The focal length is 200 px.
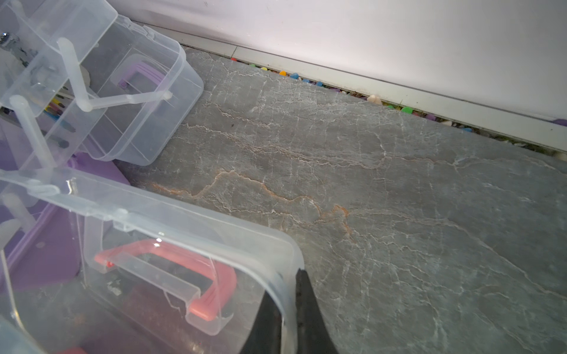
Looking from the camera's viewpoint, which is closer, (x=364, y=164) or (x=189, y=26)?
(x=364, y=164)

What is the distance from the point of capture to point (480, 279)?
13.5 cm

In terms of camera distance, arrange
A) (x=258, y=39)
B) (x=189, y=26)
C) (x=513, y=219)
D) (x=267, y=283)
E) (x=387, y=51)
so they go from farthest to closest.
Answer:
(x=189, y=26)
(x=258, y=39)
(x=387, y=51)
(x=513, y=219)
(x=267, y=283)

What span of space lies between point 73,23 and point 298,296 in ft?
0.894

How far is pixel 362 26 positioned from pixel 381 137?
0.090 m

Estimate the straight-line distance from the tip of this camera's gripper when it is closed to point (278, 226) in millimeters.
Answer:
94

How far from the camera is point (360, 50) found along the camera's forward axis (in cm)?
18.9

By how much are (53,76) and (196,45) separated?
18.3cm

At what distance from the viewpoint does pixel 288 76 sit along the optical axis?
0.237 meters

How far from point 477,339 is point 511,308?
0.028 m

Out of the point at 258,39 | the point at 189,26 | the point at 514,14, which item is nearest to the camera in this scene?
the point at 514,14

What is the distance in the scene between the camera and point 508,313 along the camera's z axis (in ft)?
0.415

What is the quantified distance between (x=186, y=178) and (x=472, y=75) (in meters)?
0.286

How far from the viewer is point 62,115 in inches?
7.57

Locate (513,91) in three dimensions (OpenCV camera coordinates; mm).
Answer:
(164, -54, 141)

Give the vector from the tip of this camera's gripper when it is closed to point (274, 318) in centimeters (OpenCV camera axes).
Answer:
(-0.4, -0.5, -2.8)

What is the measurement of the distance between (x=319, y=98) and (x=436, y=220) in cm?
14.8

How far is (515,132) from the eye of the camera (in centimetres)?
15.0

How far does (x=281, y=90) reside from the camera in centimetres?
23.3

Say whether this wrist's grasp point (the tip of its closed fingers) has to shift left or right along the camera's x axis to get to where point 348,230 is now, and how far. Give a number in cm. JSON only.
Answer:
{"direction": "right", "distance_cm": 5.4}

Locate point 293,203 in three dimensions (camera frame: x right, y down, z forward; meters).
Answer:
(0.009, 0.027, 0.190)

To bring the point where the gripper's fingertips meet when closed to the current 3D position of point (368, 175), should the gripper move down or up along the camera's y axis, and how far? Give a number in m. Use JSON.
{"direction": "up", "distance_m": 0.049}

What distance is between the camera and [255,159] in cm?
21.7

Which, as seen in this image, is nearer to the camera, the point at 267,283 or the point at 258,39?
the point at 267,283

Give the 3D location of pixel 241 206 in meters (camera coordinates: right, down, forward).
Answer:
(-0.044, 0.032, 0.207)

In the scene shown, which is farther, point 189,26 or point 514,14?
point 189,26

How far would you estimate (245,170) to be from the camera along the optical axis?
21.7 cm
